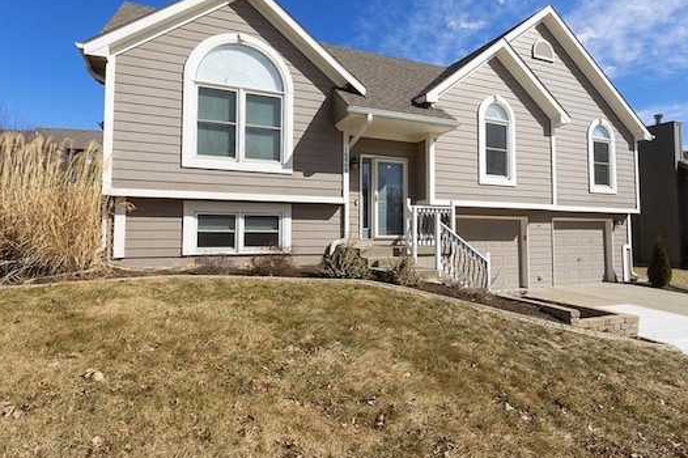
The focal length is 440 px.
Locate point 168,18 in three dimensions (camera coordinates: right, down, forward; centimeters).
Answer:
(-332, -398, 839)

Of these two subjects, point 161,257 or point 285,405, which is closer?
point 285,405

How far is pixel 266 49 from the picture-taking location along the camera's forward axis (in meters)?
9.15

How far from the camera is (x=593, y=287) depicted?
42.9 ft

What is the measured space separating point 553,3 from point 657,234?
14.9 metres

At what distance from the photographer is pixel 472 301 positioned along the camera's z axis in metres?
7.30

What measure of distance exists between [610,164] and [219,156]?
476 inches

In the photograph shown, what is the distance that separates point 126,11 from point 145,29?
62.3 inches

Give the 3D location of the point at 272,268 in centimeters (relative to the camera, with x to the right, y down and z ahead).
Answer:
(-129, 72, 819)

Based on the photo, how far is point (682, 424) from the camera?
4.17 m

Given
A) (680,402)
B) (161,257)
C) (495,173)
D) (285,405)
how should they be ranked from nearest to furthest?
(285,405)
(680,402)
(161,257)
(495,173)

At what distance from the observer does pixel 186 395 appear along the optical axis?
386 cm

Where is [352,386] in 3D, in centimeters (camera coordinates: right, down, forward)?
(9, 148, 423)

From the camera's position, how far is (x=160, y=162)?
842cm

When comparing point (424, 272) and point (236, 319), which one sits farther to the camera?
point (424, 272)

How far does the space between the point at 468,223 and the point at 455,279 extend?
11.0 feet

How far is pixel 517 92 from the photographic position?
39.3ft

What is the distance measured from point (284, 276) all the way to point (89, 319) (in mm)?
3282

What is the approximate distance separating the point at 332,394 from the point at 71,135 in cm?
2863

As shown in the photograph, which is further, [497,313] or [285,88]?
[285,88]

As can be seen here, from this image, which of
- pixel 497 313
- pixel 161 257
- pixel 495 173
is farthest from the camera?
pixel 495 173

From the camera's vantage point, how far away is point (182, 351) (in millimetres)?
4585

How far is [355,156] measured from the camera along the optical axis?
10661 mm
